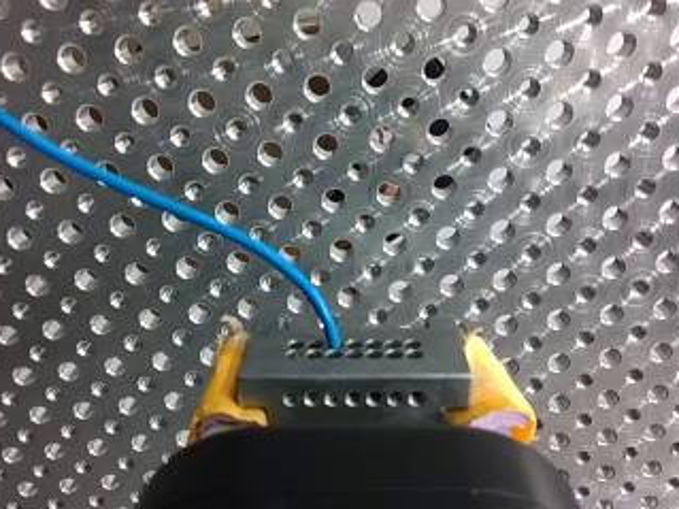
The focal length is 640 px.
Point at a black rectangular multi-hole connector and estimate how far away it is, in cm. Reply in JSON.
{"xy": [388, 380], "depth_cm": 11.7}
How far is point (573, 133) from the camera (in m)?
0.223
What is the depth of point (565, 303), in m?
0.250
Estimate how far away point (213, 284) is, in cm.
25.2
